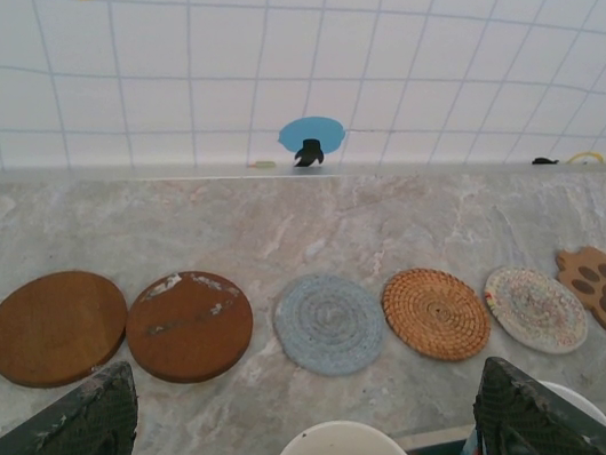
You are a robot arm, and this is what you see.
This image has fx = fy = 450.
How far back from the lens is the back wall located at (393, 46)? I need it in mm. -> About 534 millimetres.
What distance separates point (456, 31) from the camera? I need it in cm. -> About 53.6 centimetres.
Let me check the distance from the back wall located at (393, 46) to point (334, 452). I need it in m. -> About 0.451 metres.
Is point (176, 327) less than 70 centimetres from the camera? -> Yes.
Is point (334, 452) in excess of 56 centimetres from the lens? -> No.
